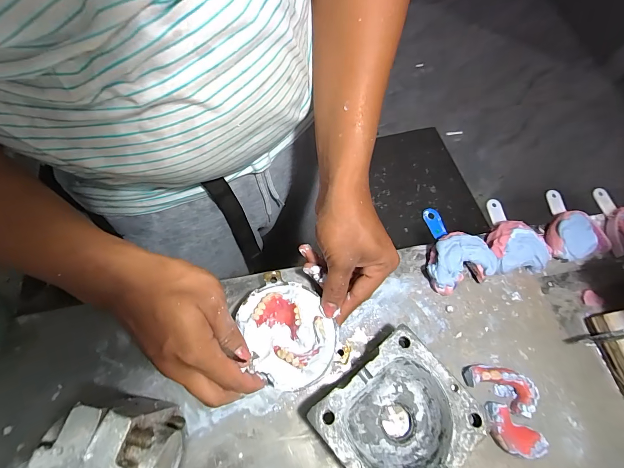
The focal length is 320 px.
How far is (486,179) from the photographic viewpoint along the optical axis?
148.8 centimetres

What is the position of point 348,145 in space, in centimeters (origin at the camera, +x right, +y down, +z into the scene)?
(3.5, -8.2, 29.9)

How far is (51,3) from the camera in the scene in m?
0.185

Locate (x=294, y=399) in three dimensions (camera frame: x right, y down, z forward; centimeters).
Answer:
(-1.7, 16.7, 31.8)

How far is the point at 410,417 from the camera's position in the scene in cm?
31.1

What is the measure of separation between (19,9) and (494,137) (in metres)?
1.993

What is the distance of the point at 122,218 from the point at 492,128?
1930mm

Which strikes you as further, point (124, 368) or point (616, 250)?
point (616, 250)

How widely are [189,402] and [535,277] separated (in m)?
0.415

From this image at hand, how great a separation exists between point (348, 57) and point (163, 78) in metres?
0.160

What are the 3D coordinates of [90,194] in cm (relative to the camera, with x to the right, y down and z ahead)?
(-24.5, -4.4, 36.0)

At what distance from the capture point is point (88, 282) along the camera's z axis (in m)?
0.251

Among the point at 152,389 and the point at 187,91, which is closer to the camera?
the point at 187,91

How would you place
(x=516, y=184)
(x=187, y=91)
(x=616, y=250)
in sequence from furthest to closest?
1. (x=516, y=184)
2. (x=616, y=250)
3. (x=187, y=91)

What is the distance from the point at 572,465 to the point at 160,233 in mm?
513

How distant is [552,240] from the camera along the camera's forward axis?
0.388m

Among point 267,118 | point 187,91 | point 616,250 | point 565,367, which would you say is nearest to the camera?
point 187,91

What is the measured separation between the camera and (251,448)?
30.0 cm

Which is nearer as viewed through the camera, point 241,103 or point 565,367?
point 241,103

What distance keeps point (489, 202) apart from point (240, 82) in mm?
345

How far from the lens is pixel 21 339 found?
13.10 inches

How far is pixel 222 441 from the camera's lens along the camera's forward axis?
30.3cm

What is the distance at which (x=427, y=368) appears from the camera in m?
0.302
